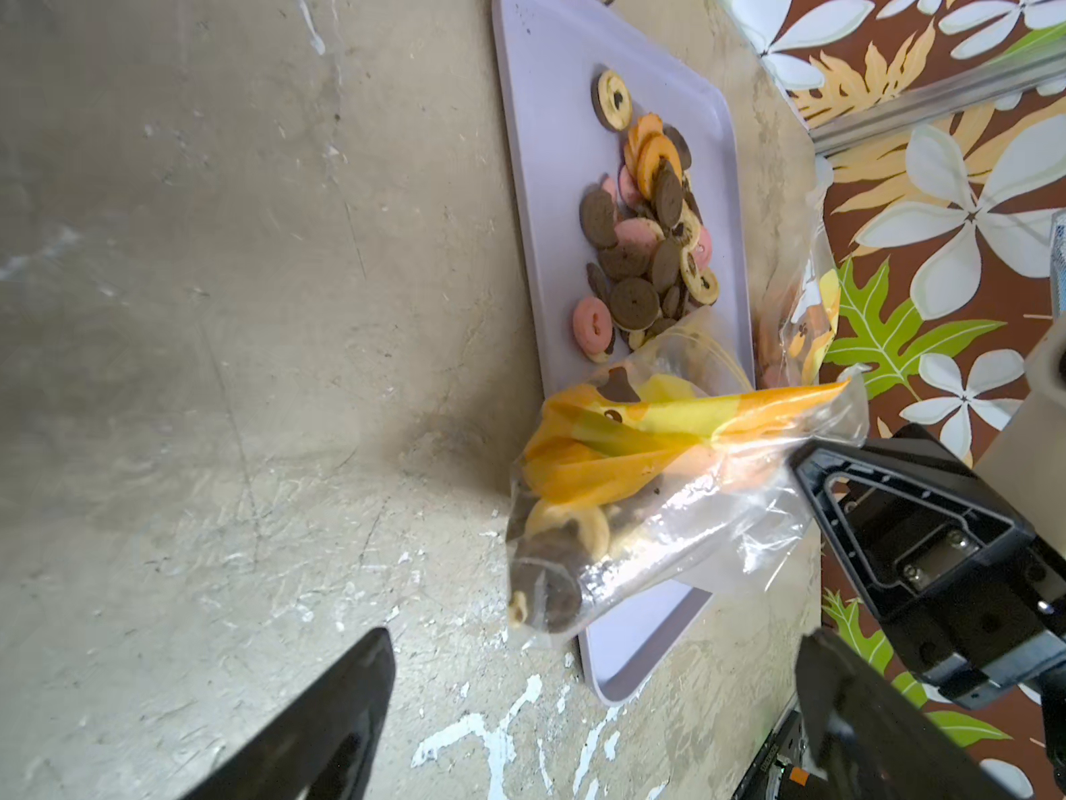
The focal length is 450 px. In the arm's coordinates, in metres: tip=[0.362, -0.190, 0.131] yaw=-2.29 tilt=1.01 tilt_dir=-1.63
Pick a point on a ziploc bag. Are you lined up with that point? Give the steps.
Ziploc bag: at (657, 511)
Where the gripper would land if lowered vertically: (356, 563)
Error right in the image ≈ 0.068 m
Error up in the image ≈ 0.017 m
Image right, in the arm's axes = (cos(yaw), sin(yaw)) = (cos(-2.29), sin(-2.29)) = (-0.659, -0.752)
Image up, in the arm's axes = (-sin(yaw), cos(yaw)) = (0.752, -0.659)
Move = error right · image right + error up · image up = 0.068 · (-0.659, -0.752) + 0.017 · (0.752, -0.659) = (-0.032, -0.062) m
New position = tip + move = (0.362, -0.190) + (-0.032, -0.062) = (0.330, -0.252) m
Distance to move = √((-0.032)² + (-0.062)²) = 0.070 m
Lined up (within 0.02 m)? 0.070 ≥ 0.02, so no
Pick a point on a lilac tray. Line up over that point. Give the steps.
Lilac tray: at (551, 141)
Where the gripper would land if lowered vertically: (356, 563)
Error right in the image ≈ 0.088 m
Error up in the image ≈ 0.191 m
Image right, in the arm's axes = (cos(yaw), sin(yaw)) = (cos(-2.29), sin(-2.29)) = (-0.659, -0.752)
Image up, in the arm's axes = (-sin(yaw), cos(yaw)) = (0.752, -0.659)
Move = error right · image right + error up · image up = 0.088 · (-0.659, -0.752) + 0.191 · (0.752, -0.659) = (0.086, -0.192) m
New position = tip + move = (0.362, -0.190) + (0.086, -0.192) = (0.448, -0.382) m
Distance to move = √(0.086² + (-0.192)²) = 0.210 m
Lined up before the move (within 0.02 m)? 0.210 ≥ 0.02, so no
